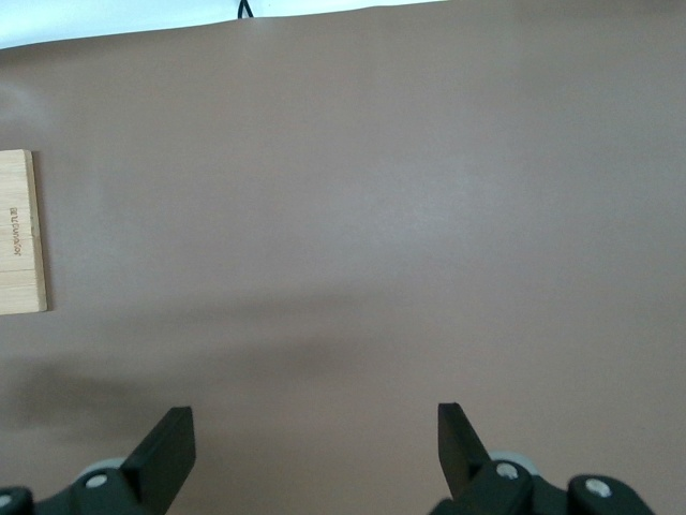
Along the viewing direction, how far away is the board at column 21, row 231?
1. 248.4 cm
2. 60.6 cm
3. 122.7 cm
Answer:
2. 60.6 cm
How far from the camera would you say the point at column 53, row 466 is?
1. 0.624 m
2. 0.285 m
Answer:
1. 0.624 m
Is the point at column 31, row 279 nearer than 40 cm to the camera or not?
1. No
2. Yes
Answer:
1. No
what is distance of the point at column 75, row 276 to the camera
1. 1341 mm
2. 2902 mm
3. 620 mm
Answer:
3. 620 mm
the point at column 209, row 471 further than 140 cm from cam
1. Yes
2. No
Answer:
2. No
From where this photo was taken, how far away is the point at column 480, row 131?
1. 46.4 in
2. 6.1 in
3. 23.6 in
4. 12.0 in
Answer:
3. 23.6 in
